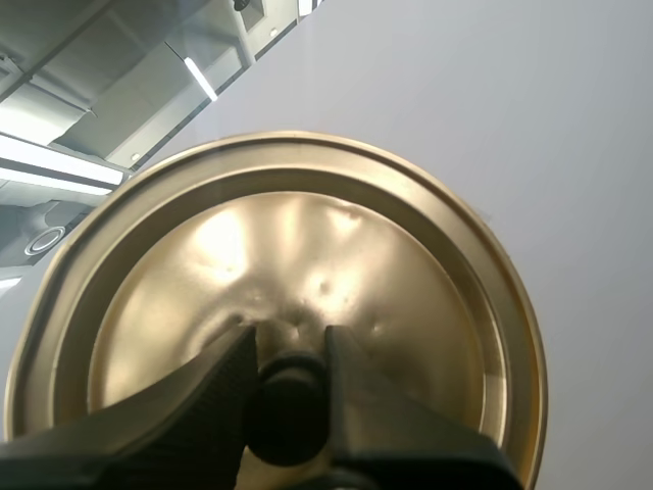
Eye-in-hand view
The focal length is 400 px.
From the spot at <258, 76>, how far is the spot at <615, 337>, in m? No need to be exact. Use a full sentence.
The actual distance between the spot at <258, 76> and the spot at <615, 337> is close to 0.39 m.
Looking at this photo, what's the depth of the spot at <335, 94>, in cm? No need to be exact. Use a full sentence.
Seen from the camera, the spot at <335, 94> lies at a depth of 38 cm.
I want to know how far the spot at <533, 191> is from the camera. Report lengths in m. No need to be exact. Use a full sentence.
The spot at <533, 191> is at a depth of 0.34 m.
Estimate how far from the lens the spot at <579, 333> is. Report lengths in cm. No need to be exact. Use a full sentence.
The distance from the camera to the spot at <579, 333> is 30 cm.
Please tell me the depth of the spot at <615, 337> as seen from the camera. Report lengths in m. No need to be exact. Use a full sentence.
The camera sees the spot at <615, 337> at a depth of 0.30 m.
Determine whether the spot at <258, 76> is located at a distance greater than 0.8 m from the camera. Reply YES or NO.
NO.
